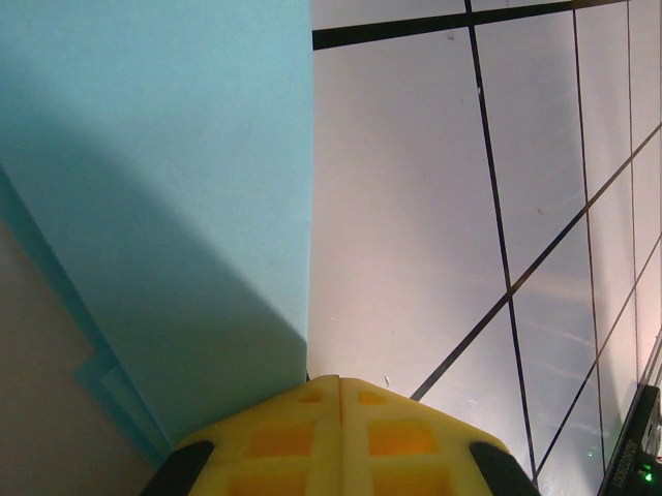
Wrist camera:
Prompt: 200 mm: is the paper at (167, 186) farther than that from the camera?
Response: no

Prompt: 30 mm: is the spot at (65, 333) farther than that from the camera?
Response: yes

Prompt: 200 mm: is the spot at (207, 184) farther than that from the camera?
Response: no

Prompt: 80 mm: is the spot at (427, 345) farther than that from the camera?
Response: yes

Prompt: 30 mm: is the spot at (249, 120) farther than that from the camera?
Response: yes

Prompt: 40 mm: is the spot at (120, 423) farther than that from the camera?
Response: yes

